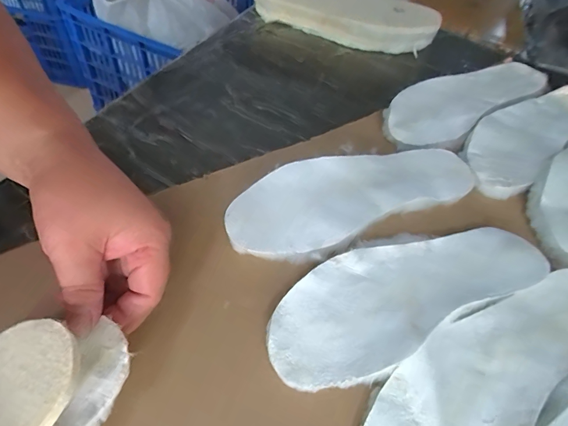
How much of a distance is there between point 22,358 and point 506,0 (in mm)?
1028

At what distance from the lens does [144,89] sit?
1.384 ft

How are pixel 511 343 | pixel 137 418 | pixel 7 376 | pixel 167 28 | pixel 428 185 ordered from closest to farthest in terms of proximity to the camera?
1. pixel 7 376
2. pixel 137 418
3. pixel 511 343
4. pixel 428 185
5. pixel 167 28

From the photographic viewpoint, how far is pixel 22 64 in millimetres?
257

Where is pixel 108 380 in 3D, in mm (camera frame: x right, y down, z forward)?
(-94, 90, 200)

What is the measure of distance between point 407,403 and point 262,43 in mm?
469

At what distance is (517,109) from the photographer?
0.45 metres

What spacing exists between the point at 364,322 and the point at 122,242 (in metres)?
0.17

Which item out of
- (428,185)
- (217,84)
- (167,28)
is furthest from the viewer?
(167,28)

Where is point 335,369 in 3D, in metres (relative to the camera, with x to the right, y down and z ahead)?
(0.035, 0.106, 0.252)

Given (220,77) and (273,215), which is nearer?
(273,215)

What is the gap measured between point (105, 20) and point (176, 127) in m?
0.65

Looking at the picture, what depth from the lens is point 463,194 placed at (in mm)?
362

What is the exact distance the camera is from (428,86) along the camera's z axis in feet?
1.53

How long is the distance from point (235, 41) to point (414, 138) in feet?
0.93

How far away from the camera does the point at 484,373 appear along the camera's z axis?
0.27m

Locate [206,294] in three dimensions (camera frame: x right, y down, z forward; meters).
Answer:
(-0.061, 0.064, 0.296)

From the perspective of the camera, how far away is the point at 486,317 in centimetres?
29.0

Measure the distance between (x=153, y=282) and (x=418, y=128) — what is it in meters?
0.33

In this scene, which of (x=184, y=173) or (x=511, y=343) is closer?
(x=511, y=343)

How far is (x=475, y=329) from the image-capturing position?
28.5cm

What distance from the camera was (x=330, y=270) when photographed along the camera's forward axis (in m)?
0.30

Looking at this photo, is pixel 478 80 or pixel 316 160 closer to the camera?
pixel 316 160
